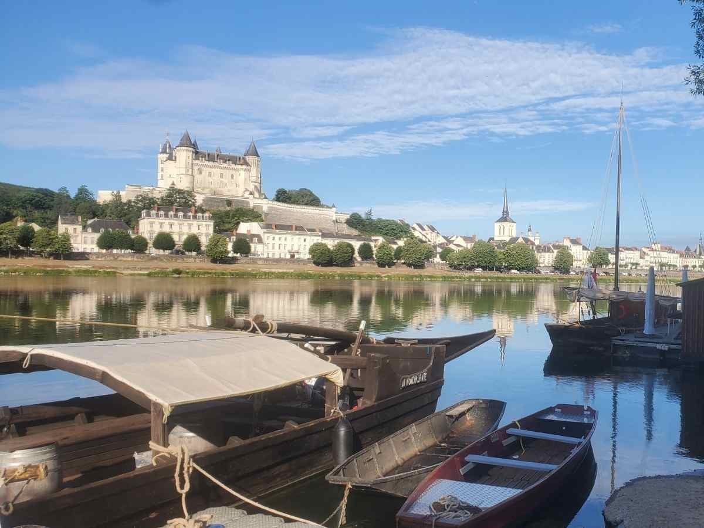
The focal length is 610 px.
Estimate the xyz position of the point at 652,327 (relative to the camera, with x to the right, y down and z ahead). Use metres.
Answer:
(14.36, 3.04, 29.33)

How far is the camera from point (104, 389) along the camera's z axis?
18.8m

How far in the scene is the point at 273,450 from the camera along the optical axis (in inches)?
406

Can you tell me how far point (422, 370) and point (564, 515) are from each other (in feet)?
16.7

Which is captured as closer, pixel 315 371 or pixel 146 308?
pixel 315 371

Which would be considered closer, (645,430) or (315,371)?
(315,371)

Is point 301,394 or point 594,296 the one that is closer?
point 301,394

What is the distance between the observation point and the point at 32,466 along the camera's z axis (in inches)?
280

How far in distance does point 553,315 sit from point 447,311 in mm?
8576

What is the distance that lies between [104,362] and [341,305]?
43.6 m

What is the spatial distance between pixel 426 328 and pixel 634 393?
16.4 m

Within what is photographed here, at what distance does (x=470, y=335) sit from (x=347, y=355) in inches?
306

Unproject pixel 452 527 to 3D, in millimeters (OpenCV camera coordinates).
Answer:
(1321, 3462, 8062)

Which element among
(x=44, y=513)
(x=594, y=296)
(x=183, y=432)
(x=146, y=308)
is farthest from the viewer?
(x=146, y=308)

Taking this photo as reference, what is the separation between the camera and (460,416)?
1432cm

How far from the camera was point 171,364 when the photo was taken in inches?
336

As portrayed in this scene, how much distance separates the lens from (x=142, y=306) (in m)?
45.0

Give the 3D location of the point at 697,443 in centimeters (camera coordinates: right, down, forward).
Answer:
(868, 452, 1545)

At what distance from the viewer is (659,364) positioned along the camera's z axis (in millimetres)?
26953

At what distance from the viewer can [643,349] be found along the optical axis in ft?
91.0

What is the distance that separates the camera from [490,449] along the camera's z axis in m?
11.5

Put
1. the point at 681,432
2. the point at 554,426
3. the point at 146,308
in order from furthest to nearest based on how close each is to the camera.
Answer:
the point at 146,308, the point at 681,432, the point at 554,426

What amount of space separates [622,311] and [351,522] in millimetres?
29107
